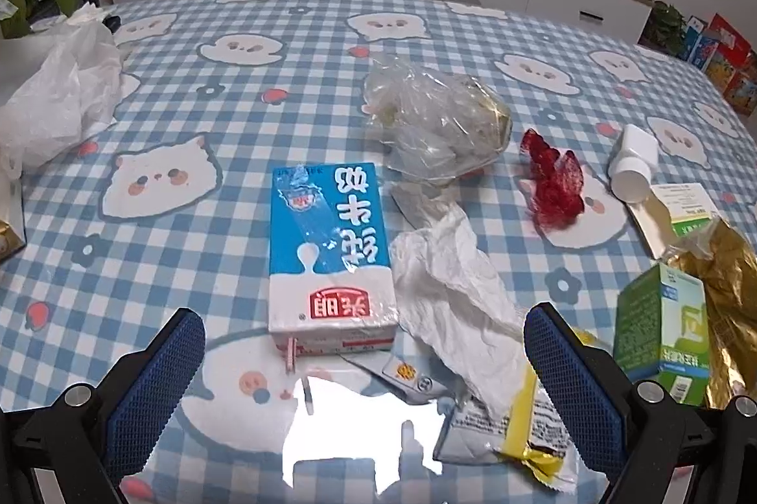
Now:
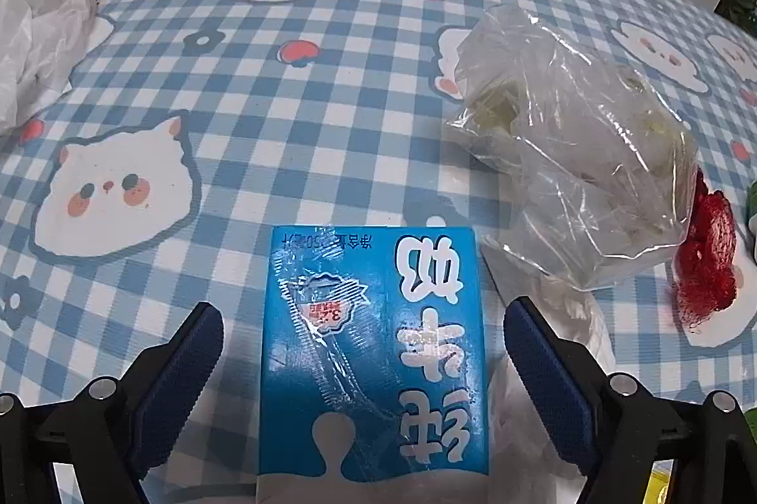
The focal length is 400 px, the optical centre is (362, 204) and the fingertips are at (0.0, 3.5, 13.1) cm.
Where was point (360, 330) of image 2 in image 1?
[318, 207]
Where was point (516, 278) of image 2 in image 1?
[408, 198]
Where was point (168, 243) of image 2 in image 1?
[203, 202]
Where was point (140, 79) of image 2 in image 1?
[170, 115]
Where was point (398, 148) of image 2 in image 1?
[339, 145]
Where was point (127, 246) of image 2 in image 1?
[176, 207]
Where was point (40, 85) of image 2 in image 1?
[89, 119]
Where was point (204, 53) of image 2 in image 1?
[212, 98]
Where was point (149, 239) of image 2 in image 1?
[190, 201]
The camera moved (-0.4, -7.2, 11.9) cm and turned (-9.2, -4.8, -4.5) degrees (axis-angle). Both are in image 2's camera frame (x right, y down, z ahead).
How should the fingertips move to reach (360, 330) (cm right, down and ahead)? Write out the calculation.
In image 1: (318, 207)
Lens distortion: small
Corrected for the turn = (318, 207) rotated by (9.2, 4.8, 4.5) degrees = (354, 140)
Disparity in y = 140 - 330 = -190 px
Pixels from centre = 140 - 204 = -64 px
Depth = (focal length * move down - pixels from centre * move ahead) / disparity = (400 * (-7.2) - (-64) * 11.9) / (-190) = (-2880 - (-761.6)) / (-190) = -2118.4 / (-190) = 11.1 cm
Right of the camera: about -0.1 cm
Down from the camera: about 3.7 cm
From the fingertips = (right, down, depth) - fingertips = (-0.1, 3.7, 11.1) - (0.0, 3.5, 13.1) = (-0.1, 0.2, -2.0) cm
Would closing now pinch that exact spot? yes
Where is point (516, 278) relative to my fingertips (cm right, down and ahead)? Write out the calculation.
In image 1: (408, 198)
Lens distortion: small
Corrected for the turn = (408, 198) rotated by (9.2, 4.8, 4.5) degrees = (446, 138)
Disparity in y = 138 - 278 = -140 px
Pixels from centre = 138 - 204 = -66 px
Depth = (focal length * move down - pixels from centre * move ahead) / disparity = (400 * (-7.2) - (-66) * 11.9) / (-140) = (-2880 - (-785.4)) / (-140) = -2094.6 / (-140) = 15.0 cm
Right of the camera: about 6.2 cm
Down from the camera: about 3.0 cm
From the fingertips = (right, down, depth) - fingertips = (6.2, 3.0, 15.0) - (0.0, 3.5, 13.1) = (6.2, -0.5, 1.9) cm
Would closing now pinch that exact spot? no
